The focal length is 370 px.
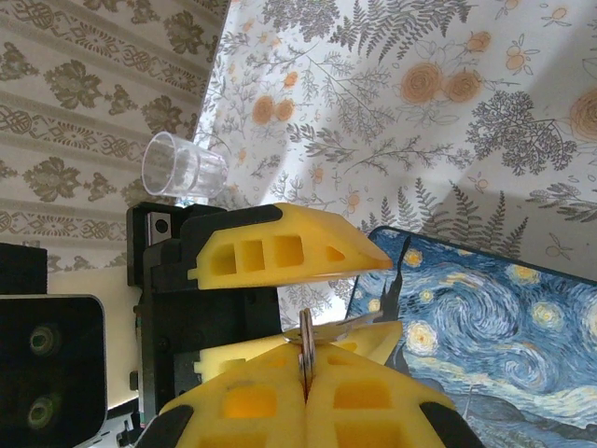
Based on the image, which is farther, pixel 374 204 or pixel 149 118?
pixel 149 118

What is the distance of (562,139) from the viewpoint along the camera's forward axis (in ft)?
0.889

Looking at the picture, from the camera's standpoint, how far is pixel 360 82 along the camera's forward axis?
0.392 metres

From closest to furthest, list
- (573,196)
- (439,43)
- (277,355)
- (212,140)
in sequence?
1. (277,355)
2. (573,196)
3. (439,43)
4. (212,140)

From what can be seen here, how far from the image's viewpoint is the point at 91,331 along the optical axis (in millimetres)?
115

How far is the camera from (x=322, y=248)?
11.3cm

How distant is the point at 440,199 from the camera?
325mm

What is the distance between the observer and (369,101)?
38.2 cm

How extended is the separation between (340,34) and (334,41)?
11 mm

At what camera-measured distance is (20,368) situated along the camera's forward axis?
95 mm

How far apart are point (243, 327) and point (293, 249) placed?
61 millimetres

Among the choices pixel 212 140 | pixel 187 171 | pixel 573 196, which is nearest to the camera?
pixel 573 196

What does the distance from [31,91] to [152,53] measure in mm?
184

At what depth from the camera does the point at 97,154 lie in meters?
0.565

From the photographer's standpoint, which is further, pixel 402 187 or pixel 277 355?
pixel 402 187

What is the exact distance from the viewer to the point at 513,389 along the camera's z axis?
0.690ft

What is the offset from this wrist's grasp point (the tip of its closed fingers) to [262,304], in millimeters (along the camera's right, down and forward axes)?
(-19, 2, 76)

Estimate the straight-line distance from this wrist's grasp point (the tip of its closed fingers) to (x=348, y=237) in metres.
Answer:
0.040

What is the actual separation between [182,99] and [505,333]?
1.986ft

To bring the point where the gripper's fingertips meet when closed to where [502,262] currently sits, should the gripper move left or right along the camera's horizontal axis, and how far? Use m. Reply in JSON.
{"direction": "right", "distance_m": 0.122}

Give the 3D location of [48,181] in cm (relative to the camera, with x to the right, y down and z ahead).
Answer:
(-37.1, -6.2, 52.8)

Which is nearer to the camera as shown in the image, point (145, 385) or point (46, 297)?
point (46, 297)

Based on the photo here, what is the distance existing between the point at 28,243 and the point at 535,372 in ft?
2.071

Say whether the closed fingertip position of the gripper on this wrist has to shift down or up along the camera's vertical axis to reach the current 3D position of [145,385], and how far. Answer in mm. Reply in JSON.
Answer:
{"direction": "down", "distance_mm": 24}

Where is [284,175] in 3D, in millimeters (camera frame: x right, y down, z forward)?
(-21, -59, 450)

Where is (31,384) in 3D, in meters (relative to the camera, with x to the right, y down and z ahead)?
(-0.073, 0.043, 0.097)

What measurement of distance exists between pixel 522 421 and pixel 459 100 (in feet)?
0.827
